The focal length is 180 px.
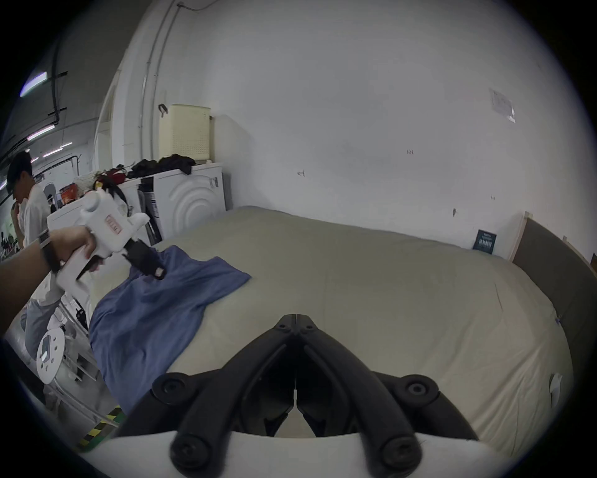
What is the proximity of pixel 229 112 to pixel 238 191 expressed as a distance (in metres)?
0.671

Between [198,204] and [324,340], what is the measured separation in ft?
4.025

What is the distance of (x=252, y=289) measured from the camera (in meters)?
0.484

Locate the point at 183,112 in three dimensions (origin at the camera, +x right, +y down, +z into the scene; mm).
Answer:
(-830, -914, 870)

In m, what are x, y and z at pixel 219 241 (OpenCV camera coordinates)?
(-0.356, 0.010, 0.742)

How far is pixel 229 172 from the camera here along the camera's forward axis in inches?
52.04

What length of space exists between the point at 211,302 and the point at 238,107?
1.364 m

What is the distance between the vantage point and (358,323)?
376 millimetres

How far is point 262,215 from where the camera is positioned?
1068 mm

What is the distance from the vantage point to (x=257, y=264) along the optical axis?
0.597 meters

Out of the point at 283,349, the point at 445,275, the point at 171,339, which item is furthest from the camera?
the point at 445,275

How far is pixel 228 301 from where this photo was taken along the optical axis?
433 mm

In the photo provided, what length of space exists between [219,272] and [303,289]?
27.9 cm

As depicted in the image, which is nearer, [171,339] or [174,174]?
[171,339]

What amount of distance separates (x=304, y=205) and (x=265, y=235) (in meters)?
0.451

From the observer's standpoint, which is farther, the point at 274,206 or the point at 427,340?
the point at 274,206

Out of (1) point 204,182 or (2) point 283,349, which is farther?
(1) point 204,182

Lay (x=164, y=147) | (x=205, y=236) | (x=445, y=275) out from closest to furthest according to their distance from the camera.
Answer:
(x=445, y=275) < (x=205, y=236) < (x=164, y=147)

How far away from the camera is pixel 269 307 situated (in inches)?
16.66

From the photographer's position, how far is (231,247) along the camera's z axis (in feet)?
2.294

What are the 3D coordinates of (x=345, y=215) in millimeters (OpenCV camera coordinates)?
(290, -151, 1068)

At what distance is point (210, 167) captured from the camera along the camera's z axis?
3.525ft

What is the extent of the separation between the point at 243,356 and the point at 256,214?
3.517ft
